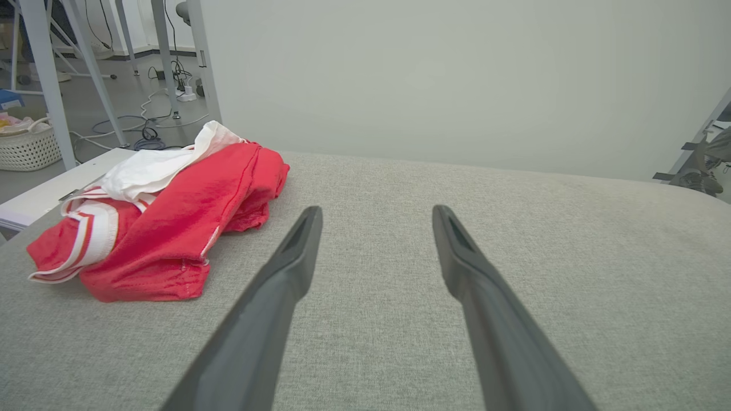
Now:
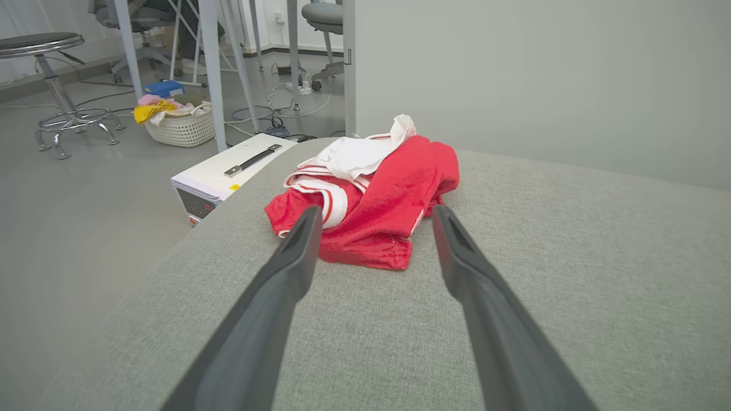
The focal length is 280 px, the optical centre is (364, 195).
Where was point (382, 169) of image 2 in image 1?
[173, 184]
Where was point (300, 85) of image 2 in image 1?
[182, 91]
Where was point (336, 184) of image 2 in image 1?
[115, 207]
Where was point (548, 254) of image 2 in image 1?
[363, 255]
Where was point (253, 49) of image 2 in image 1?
[125, 51]
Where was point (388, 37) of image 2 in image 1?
[242, 39]
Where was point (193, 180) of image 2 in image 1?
[13, 213]
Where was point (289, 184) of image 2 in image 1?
[69, 211]
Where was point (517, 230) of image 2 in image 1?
[339, 233]
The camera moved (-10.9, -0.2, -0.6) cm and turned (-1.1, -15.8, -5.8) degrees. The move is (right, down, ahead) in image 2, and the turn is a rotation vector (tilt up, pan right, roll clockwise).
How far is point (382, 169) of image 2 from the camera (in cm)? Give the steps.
In image 1: (173, 184)
Lens distortion: small
Corrected for the turn = (173, 184) rotated by (1.1, 15.8, 5.8) degrees = (272, 167)
Shift in x = 272 - 382 = -110 px
Pixels from centre = 272 - 364 = -92 px
Depth = (focal length × move right - pixels from centre × move ahead) / shift = (280 × (-10.9) - (-92) × (-0.6)) / (-110) = (-3052 - 55.2) / (-110) = -3107.2 / (-110) = 28.2 cm
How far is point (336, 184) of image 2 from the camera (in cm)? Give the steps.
In image 1: (115, 207)
Lens distortion: too large to triangulate
Depth by eye ≈ 27.6 cm
